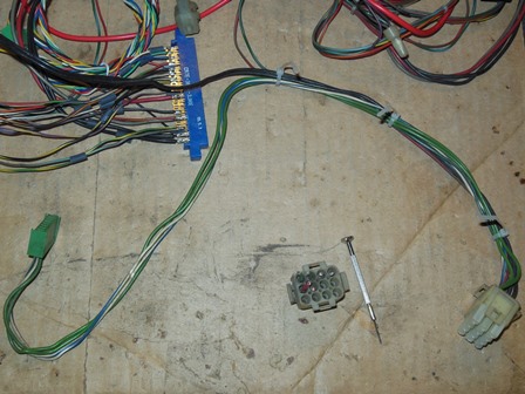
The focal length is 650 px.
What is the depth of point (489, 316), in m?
0.385
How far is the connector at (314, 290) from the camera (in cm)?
40.5
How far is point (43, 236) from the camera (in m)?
0.405
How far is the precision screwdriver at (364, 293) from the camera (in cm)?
41.6
